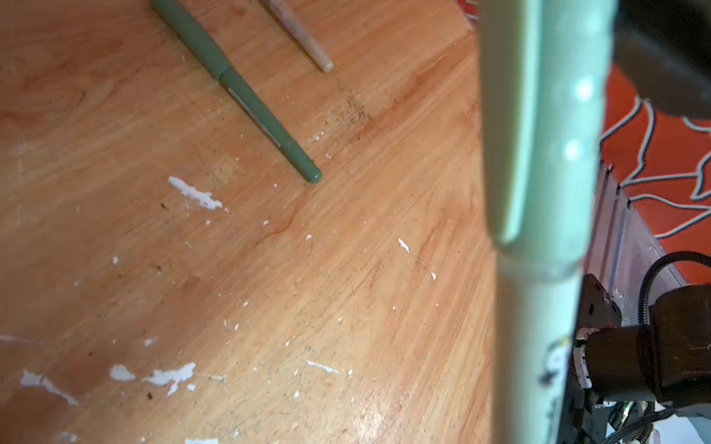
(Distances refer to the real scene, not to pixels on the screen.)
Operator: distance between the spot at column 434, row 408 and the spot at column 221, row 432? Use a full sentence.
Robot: The distance of the spot at column 434, row 408 from the spot at column 221, row 432 is about 5.3 in.
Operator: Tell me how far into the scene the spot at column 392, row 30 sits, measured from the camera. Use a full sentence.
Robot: Measured from the camera, the spot at column 392, row 30 is 14.4 in away.
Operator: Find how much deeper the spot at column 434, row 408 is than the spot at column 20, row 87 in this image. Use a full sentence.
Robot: The depth gap between the spot at column 20, row 87 and the farther spot at column 434, row 408 is 1.5 in.
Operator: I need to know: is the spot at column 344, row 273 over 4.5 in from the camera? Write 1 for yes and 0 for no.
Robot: 1
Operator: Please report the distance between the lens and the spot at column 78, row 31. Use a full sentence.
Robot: The camera's distance to the spot at column 78, row 31 comes out to 9.0 in.
